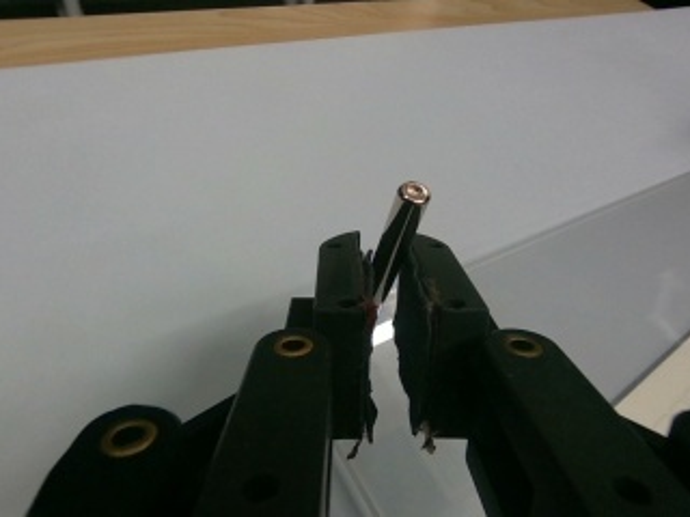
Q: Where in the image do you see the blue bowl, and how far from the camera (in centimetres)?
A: Not in the image.
Q: At which pixel can you see the thin metal pin, and how far away, in centimetres?
A: [406, 216], 8.8cm
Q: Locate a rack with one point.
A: No rack in view.
